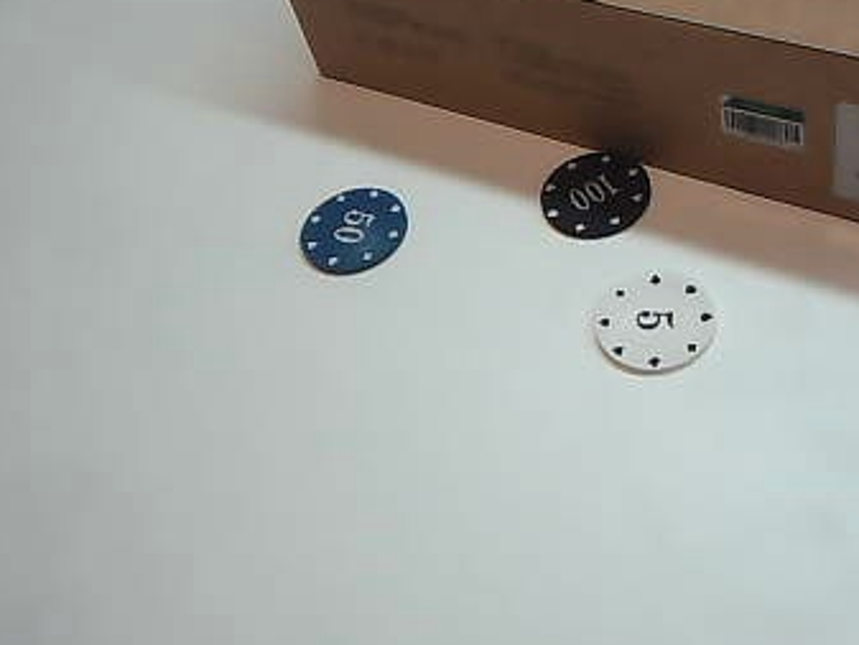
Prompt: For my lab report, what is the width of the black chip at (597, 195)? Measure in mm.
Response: 38 millimetres

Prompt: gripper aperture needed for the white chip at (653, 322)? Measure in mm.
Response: 37 millimetres

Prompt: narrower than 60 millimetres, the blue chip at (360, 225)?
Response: yes

